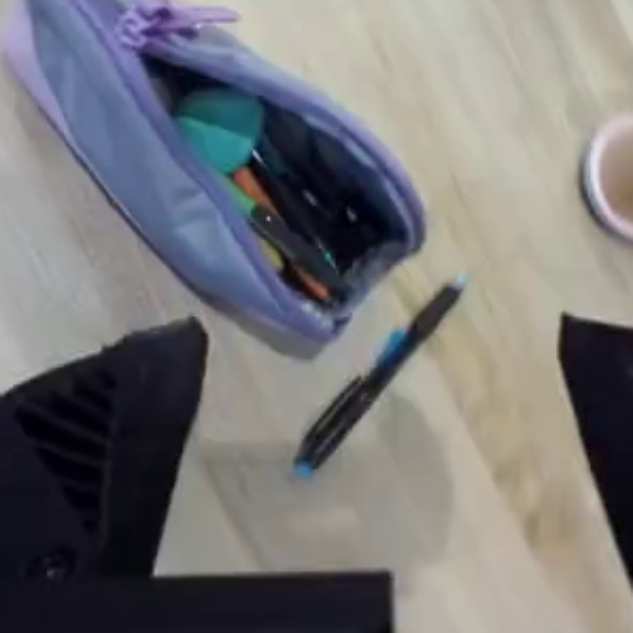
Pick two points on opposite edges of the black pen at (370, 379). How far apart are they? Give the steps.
Actual size ≈ 14.1 cm
Endpoints: (294, 472), (457, 276)
Size in the image = √((457 − 294)² + (472 − 276)²) = 255 px
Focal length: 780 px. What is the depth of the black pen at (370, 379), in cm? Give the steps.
Distance from the camera = focal length × actual size / size in the image = 780 × 14.1 / 255 = 43.1 cm
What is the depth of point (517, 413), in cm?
44.6
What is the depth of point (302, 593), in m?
0.12
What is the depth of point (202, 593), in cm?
11.7
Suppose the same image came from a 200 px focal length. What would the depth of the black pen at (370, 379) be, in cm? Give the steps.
Distance from the camera = focal length × actual size / size in the image = 200 × 14.1 / 255 = 11.1 cm
